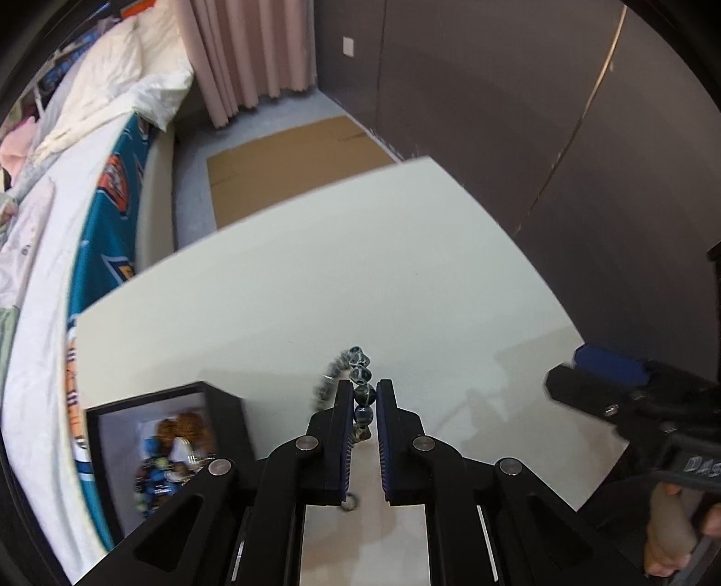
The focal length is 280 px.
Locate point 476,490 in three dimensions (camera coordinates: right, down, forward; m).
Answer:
(0.031, 0.052, 0.057)

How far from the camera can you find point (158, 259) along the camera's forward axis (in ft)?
1.724

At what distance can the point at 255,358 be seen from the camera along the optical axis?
18.5 centimetres

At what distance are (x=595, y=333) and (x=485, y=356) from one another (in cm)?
53.5

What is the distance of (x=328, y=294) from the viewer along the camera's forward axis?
0.210 m

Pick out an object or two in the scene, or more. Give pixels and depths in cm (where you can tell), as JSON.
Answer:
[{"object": "bead bracelet", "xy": [360, 388]}, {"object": "black box", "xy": [223, 409], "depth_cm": 13.3}]

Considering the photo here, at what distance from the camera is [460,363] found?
18.6 cm

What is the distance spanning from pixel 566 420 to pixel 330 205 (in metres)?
0.274

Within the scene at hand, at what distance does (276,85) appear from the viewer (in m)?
1.173

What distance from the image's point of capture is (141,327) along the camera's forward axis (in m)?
0.191

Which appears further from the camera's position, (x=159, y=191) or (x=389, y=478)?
(x=159, y=191)

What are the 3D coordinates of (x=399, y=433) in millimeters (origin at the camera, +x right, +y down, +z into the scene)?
(12, 44, 81)

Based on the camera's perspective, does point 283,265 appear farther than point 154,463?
Yes

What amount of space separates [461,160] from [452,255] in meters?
0.631

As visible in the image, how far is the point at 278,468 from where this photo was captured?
6.3 cm

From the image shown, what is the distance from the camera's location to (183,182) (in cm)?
96.7

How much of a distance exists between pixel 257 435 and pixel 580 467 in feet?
0.805
